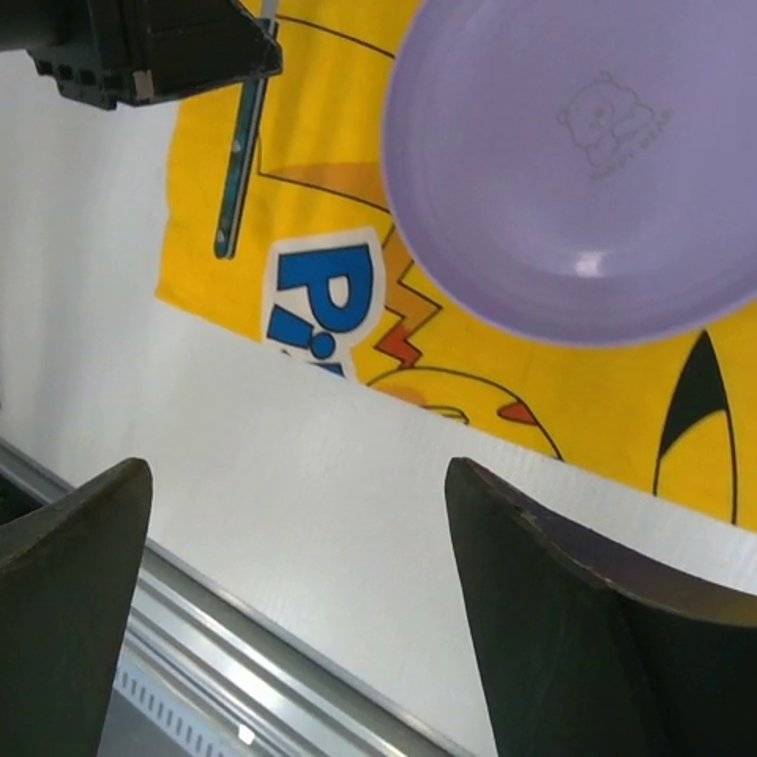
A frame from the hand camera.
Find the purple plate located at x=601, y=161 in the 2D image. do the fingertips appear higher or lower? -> The fingertips are lower in the 2D image.
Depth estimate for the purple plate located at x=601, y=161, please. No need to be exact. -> 279 mm from the camera.
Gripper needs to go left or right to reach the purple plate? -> Confirmed: right.
